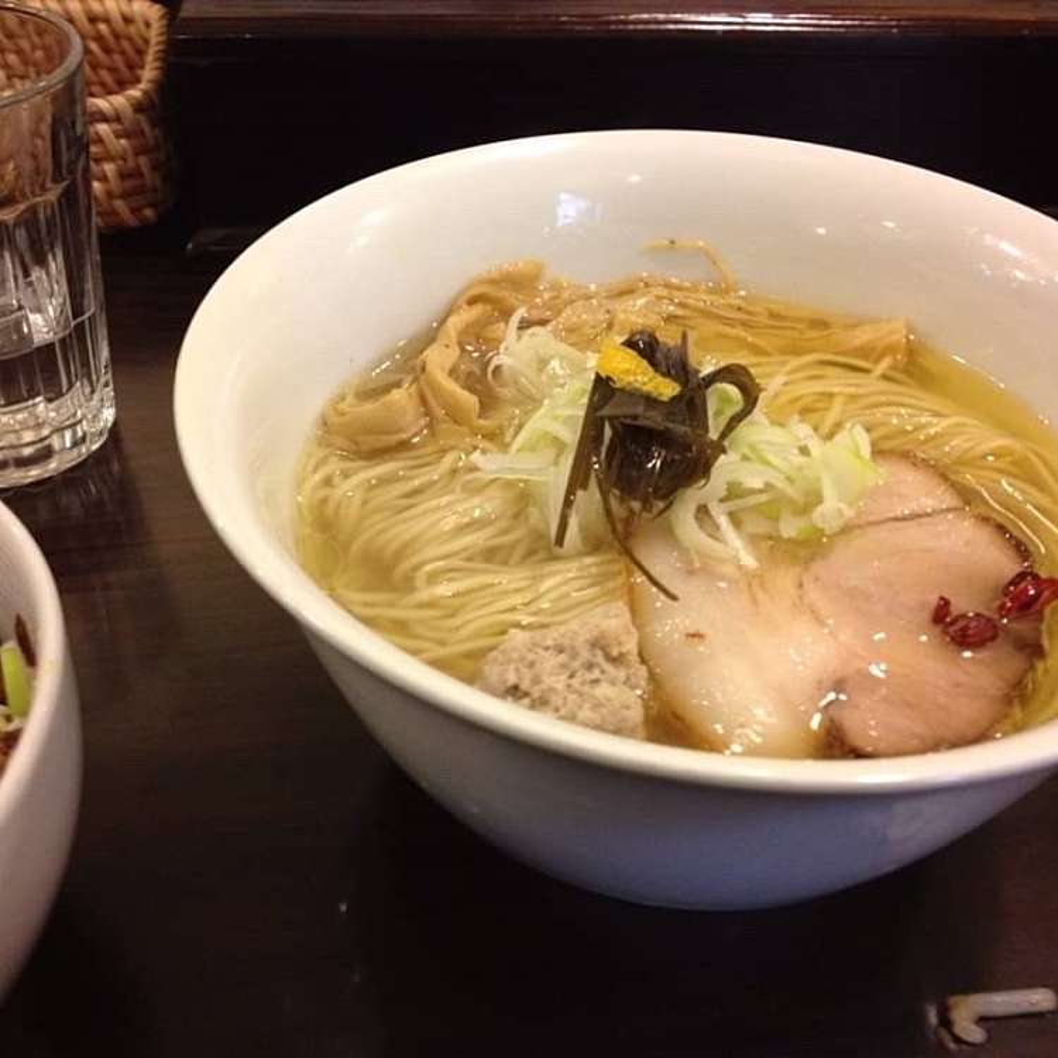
the sliced chashu pork at column 838, row 632 width (real) (inches)	3
the shredded white leek at column 700, row 514 long side (inches)	3
depth reading for the shredded white leek at column 700, row 514 (inches)	17
